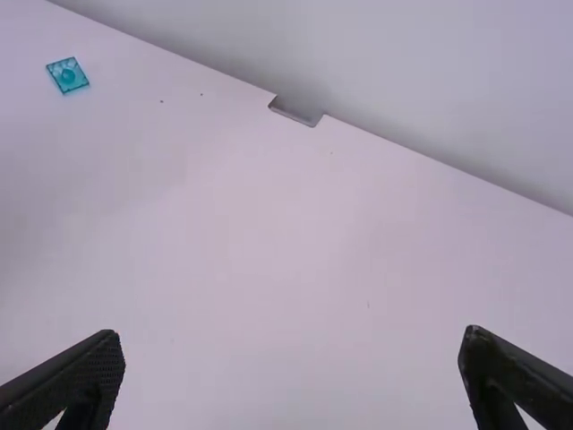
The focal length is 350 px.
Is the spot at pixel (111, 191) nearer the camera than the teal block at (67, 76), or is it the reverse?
the spot at pixel (111, 191)
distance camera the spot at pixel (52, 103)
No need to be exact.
39 cm
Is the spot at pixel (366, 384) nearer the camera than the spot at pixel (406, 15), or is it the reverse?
the spot at pixel (366, 384)
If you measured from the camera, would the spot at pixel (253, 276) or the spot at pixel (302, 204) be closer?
the spot at pixel (253, 276)
